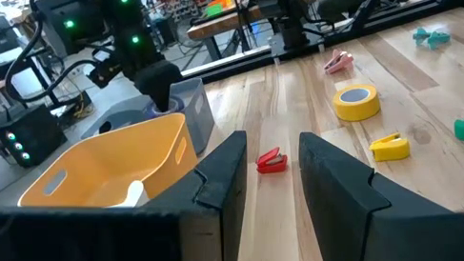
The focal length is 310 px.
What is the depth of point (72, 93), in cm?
409.3
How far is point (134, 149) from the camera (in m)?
0.472
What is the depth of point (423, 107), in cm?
40.2
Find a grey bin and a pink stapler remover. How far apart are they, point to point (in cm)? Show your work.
Grey bin: at (126, 113), depth ~ 62.7 cm
Pink stapler remover: at (342, 60), depth ~ 59.1 cm
Gap in the image plane ~ 44.1 cm
Depth gap = 62.7 - 59.1 = 3.6 cm
Distance = sqrt(gap in the image plane**2 + depth gap**2) = sqrt(44.1**2 + 3.6**2) = 44.2 cm
